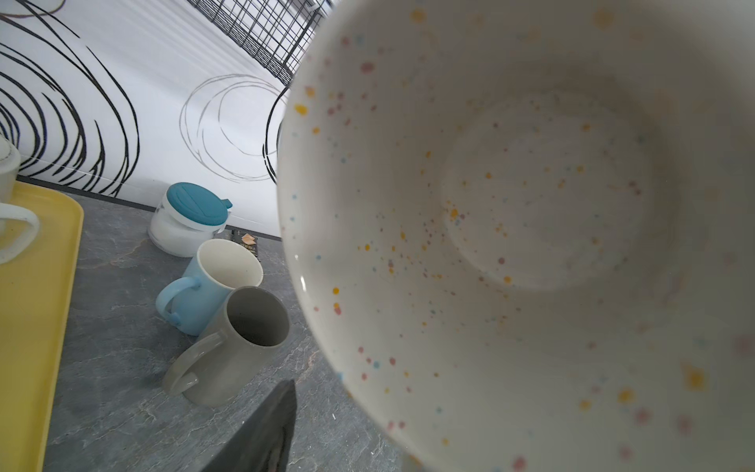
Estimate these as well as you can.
Input: How much does the wrist need to advance for the fingertips to be even with the blue mug at (224, 268)?
Output: 244 mm
Input: So is the grey mug at (263, 320) left of the fingers, or right of them?
Output: Left
Input: How far must the jaws travel forward to reach the level of the grey mug at (263, 320)?
Output: 196 mm
Input: Which side of the fingers is the blue mug at (224, 268) on, and how far over?
Output: Left 200 mm
